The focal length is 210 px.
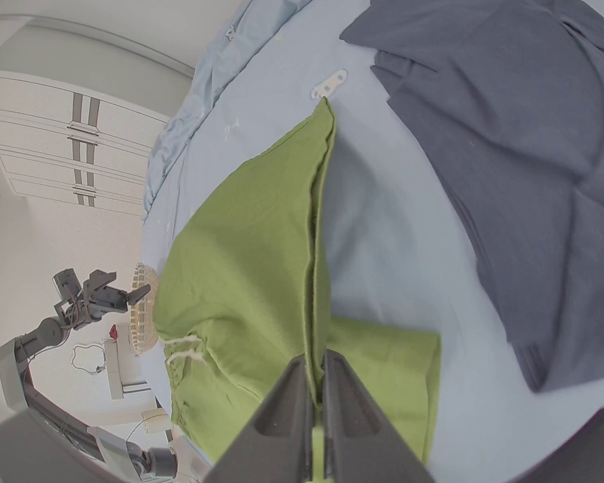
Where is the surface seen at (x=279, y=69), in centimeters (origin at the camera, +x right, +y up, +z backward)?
(-4.0, 28.7, -29.2)

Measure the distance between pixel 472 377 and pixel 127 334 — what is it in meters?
3.575

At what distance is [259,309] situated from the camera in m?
0.166

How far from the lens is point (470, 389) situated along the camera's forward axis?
0.083 meters

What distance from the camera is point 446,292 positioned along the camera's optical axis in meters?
0.106

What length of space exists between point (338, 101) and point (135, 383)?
3751 mm

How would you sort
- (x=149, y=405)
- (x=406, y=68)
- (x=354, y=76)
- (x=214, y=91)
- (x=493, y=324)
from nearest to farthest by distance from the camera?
1. (x=493, y=324)
2. (x=406, y=68)
3. (x=354, y=76)
4. (x=214, y=91)
5. (x=149, y=405)

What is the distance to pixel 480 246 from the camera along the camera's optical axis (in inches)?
3.62

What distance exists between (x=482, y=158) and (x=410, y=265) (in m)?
0.083

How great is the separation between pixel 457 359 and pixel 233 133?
1.420 feet

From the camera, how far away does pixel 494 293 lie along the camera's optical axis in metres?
0.084

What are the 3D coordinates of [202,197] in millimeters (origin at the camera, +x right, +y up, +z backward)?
(-204, 91, -402)

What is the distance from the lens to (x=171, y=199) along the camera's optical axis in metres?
0.622

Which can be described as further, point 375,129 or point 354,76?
point 354,76

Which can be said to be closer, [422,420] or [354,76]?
[422,420]

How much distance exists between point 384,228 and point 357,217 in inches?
0.99

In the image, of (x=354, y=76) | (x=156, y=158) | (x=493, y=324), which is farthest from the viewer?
(x=156, y=158)

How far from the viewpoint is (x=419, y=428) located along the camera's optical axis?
9.0 cm

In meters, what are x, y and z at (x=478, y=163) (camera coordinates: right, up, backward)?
(0.106, 0.048, -0.098)

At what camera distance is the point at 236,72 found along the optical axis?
431 mm

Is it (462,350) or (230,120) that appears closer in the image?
(462,350)

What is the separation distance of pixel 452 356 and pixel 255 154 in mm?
305

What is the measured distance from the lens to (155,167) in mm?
805
